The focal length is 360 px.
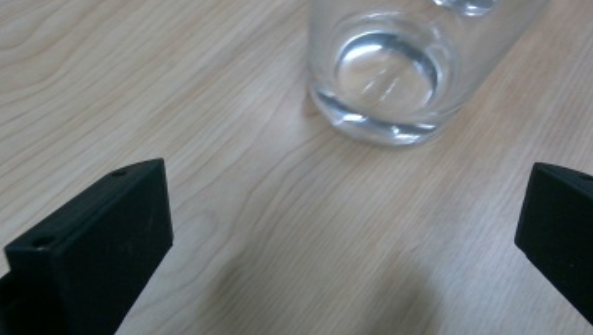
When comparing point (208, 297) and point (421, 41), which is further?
point (421, 41)

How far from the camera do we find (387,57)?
158mm

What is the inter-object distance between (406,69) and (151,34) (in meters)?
0.116

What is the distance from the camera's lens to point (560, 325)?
11.4 cm

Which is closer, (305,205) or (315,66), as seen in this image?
(305,205)

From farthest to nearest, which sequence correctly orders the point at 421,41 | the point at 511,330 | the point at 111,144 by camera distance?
the point at 421,41
the point at 111,144
the point at 511,330

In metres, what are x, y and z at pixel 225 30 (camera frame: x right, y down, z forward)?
(-0.033, -0.064, 0.168)

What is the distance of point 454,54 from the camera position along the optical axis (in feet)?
0.529

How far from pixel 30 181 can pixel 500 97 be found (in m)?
0.189

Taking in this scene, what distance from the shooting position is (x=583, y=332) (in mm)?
113

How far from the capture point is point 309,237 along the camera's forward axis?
0.125m

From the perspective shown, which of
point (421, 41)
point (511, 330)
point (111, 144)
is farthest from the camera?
point (421, 41)

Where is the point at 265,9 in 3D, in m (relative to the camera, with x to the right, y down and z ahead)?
(-0.015, -0.077, 0.176)

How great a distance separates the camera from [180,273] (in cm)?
11.8

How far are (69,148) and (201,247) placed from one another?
0.214 ft

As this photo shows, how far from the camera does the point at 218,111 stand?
0.484 ft

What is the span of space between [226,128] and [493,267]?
0.109m

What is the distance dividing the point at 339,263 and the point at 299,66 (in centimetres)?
8.7

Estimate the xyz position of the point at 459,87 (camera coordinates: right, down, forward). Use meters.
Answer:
(0.071, -0.035, 0.154)

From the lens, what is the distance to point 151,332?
0.110 meters

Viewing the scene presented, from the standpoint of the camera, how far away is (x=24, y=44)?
161 millimetres

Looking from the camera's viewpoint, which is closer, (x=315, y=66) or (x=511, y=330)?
(x=511, y=330)

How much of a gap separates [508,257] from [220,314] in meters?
0.099
